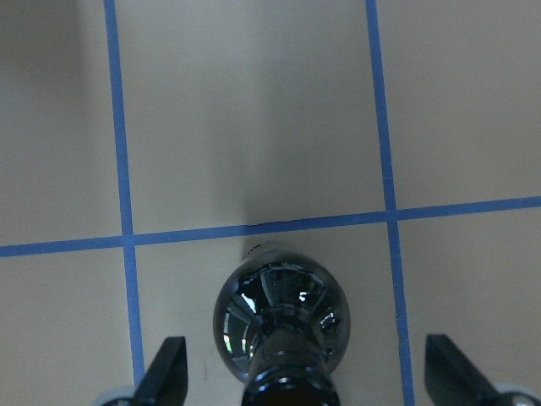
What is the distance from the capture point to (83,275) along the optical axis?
35.1 cm

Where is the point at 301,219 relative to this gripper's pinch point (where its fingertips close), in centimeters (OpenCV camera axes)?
(1.3, -4.3, 19.8)

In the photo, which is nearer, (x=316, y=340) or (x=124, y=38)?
(x=316, y=340)

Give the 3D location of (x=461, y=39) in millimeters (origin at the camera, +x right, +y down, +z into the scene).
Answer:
(177, -153, 367)

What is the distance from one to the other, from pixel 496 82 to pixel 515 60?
0.028 m

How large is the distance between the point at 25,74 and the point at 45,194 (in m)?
0.111

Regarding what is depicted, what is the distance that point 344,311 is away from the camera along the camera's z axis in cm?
20.7

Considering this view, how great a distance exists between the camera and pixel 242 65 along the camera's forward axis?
361 mm

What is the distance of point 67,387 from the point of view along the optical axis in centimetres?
34.7

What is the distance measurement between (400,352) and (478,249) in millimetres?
119

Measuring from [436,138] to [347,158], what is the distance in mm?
86

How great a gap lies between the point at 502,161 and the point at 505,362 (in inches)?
7.31

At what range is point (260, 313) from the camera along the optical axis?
18.1 cm

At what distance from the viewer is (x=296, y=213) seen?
1.175 ft

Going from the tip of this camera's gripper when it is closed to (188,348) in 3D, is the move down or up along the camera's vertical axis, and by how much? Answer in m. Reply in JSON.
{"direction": "down", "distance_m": 0.073}

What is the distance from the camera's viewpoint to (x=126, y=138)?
35.6cm

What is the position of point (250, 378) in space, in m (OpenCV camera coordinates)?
(-0.007, 0.054, 0.119)

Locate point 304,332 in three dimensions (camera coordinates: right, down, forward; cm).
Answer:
(1.2, 5.0, 14.8)

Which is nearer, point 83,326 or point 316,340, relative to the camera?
point 316,340

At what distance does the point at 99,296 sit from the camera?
351mm

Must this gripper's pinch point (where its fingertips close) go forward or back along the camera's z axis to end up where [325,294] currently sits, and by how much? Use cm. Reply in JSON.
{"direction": "forward", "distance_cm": 3.6}

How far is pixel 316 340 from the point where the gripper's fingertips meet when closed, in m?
0.009

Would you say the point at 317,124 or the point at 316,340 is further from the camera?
the point at 317,124

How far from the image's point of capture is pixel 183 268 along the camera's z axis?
354mm

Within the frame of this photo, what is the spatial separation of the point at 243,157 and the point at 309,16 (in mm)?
146
